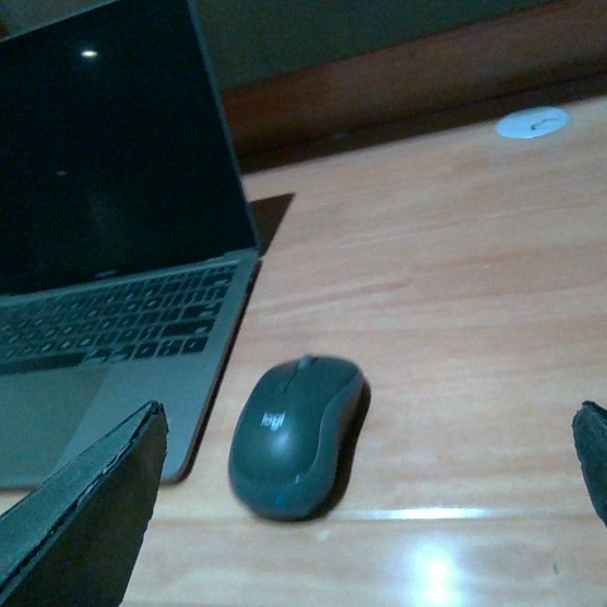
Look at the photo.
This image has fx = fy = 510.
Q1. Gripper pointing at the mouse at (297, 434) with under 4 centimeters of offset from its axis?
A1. No.

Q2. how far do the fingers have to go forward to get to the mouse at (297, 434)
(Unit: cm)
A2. Something like 9.1 centimeters.

